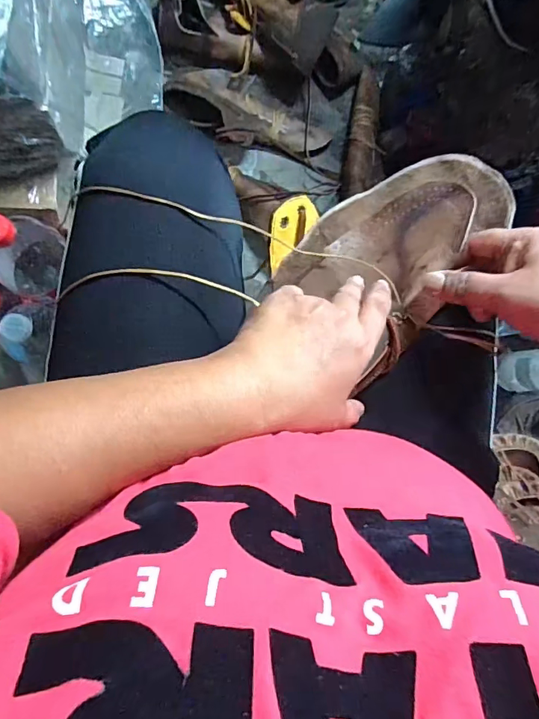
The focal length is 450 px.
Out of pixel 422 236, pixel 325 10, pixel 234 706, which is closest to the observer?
pixel 234 706

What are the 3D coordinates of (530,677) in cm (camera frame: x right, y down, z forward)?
(8.5, 10.4, 14.5)

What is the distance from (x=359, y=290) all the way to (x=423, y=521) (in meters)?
0.186

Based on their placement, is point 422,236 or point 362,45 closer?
point 422,236

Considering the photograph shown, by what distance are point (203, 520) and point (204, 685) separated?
5.8 centimetres

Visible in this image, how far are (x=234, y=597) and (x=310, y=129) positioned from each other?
0.818m

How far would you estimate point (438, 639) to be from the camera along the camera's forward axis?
0.512 feet

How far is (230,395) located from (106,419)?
0.068 m

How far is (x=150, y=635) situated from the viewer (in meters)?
0.133

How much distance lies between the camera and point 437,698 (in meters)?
0.143

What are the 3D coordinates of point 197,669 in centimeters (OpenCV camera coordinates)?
(-2.2, 9.4, 13.0)

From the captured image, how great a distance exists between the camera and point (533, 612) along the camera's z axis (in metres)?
0.163

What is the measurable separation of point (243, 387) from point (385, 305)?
0.432 feet

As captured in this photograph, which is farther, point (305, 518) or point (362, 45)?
point (362, 45)

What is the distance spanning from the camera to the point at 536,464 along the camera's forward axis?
0.683m

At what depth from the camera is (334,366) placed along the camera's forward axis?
0.286 meters

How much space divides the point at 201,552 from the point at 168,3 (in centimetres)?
87.9

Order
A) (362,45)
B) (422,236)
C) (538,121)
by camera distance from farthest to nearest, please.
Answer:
(362,45) > (538,121) > (422,236)

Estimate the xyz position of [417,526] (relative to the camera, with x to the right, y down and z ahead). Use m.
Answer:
(0.068, 0.078, 0.208)

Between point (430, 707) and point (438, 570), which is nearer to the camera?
point (430, 707)

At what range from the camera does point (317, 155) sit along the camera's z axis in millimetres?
815

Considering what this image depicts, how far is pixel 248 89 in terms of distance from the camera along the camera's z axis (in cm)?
81.2

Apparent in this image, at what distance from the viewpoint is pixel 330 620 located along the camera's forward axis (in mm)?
155
